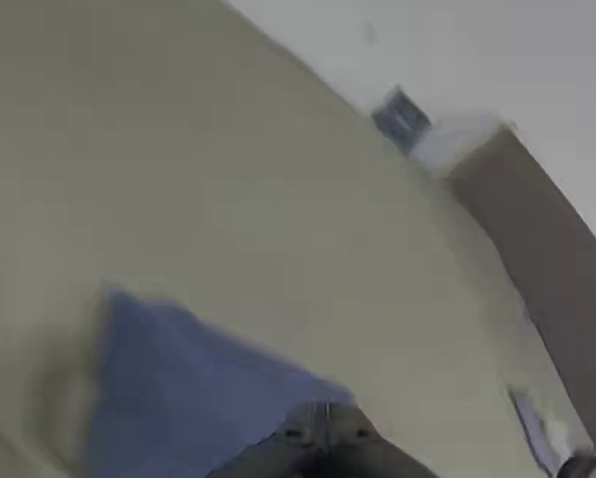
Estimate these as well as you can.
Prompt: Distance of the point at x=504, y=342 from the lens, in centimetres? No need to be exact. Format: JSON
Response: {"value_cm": 87}

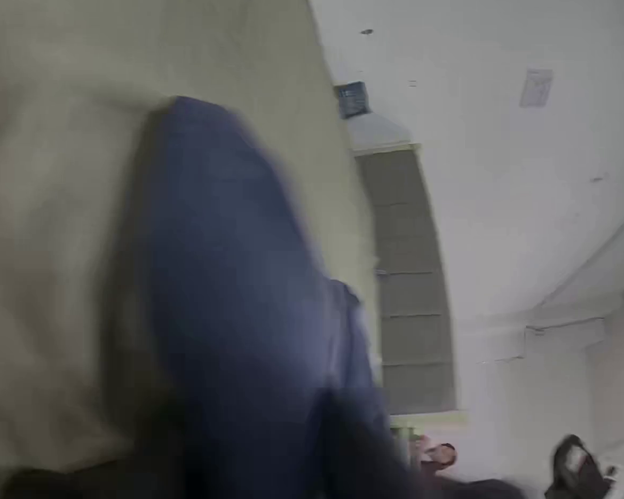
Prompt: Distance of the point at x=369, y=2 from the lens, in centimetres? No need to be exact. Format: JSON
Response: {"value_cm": 82}

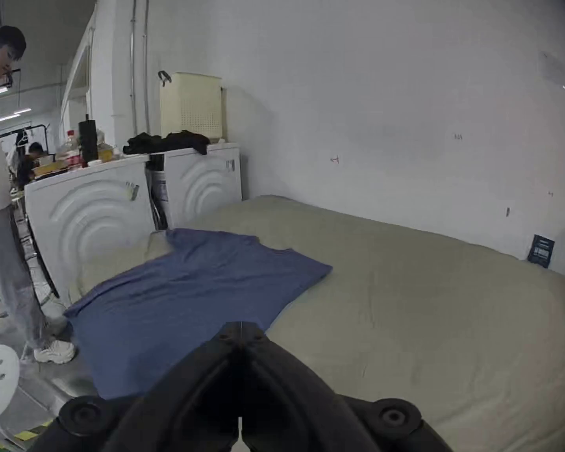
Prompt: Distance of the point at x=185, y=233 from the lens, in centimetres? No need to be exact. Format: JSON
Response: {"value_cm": 83}

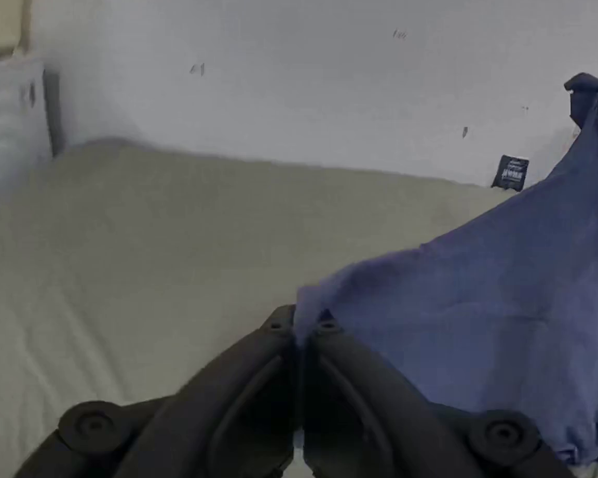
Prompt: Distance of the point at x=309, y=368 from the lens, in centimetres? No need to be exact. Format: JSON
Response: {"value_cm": 9}

